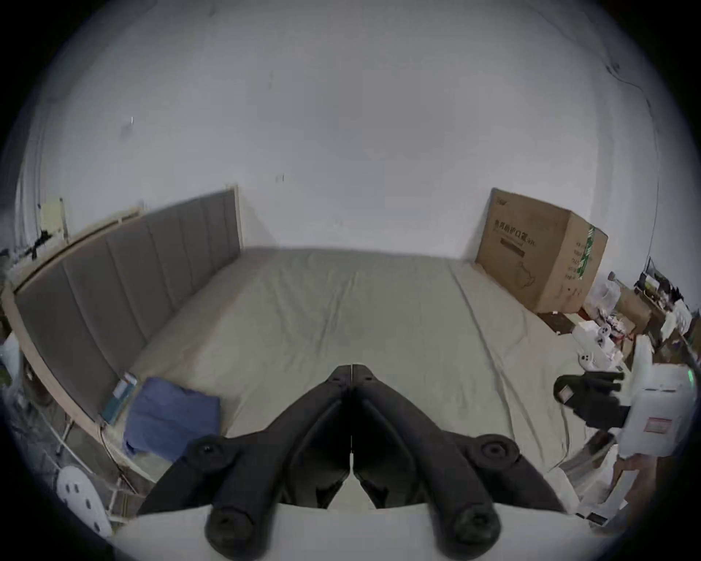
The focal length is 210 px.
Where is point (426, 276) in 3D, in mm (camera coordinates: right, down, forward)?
(364, -25, 952)

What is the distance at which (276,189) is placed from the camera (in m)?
1.019

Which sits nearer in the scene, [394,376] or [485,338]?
[394,376]

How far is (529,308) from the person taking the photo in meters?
0.741

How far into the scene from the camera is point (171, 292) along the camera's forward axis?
546 millimetres

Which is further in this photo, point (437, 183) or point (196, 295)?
point (437, 183)

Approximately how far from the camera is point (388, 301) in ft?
2.433

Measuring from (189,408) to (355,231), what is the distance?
1082 mm

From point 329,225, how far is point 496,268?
3.301 feet

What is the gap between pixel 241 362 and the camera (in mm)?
447

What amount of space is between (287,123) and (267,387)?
1.154 meters

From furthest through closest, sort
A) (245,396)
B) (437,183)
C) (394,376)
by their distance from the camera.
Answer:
(437,183) > (394,376) > (245,396)

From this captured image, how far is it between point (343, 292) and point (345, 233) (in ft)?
1.603

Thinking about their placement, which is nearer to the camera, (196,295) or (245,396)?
(245,396)

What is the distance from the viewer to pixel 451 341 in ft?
1.854

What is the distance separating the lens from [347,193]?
1.049m

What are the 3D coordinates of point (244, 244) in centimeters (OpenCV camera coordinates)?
(-65.9, -22.6, 116.2)

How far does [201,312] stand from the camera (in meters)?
0.593

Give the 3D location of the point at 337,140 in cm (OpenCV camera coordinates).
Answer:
(-6.7, -72.1, 90.7)

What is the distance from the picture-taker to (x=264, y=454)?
0.044 m

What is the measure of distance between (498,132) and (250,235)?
164.4 centimetres

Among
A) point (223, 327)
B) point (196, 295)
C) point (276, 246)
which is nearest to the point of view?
point (223, 327)

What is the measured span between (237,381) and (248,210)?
98.2 centimetres
